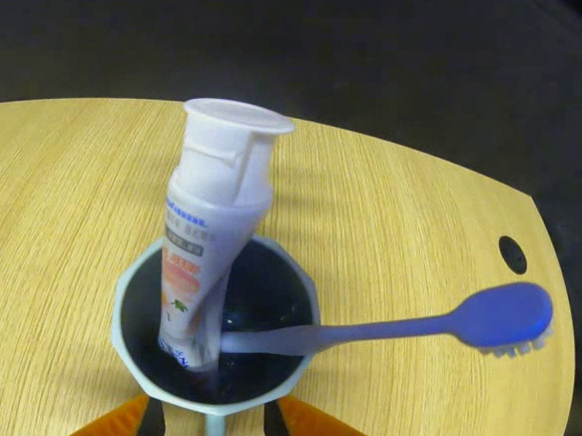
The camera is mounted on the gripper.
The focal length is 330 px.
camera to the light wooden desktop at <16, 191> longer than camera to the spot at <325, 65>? no
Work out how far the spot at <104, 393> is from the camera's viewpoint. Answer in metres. ~0.146 metres
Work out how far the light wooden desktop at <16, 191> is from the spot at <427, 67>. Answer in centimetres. ~42.8 centimetres
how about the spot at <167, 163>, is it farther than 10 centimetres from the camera yes
